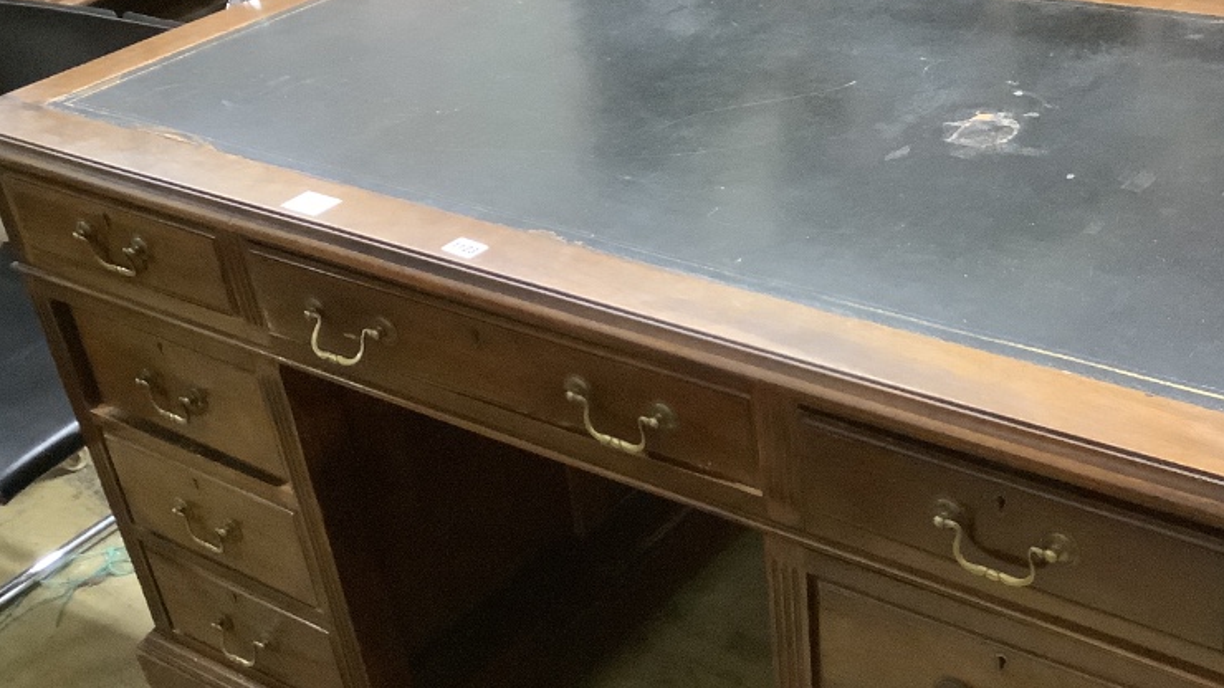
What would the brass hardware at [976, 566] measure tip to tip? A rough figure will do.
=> 0.1 metres
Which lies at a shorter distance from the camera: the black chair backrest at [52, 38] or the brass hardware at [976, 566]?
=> the brass hardware
